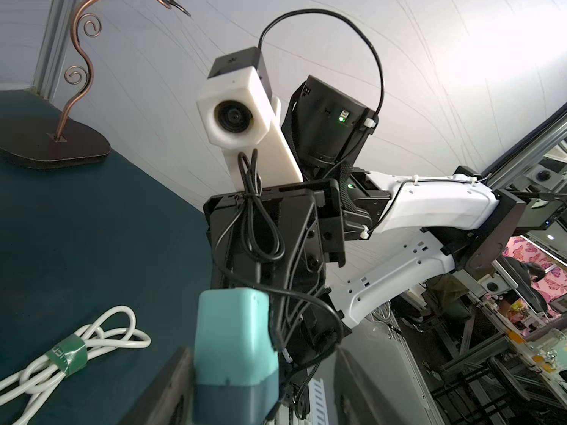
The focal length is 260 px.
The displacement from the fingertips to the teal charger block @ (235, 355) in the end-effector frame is 1.0 centimetres to the left, 1.0 centimetres up and 0.4 centimetres back.
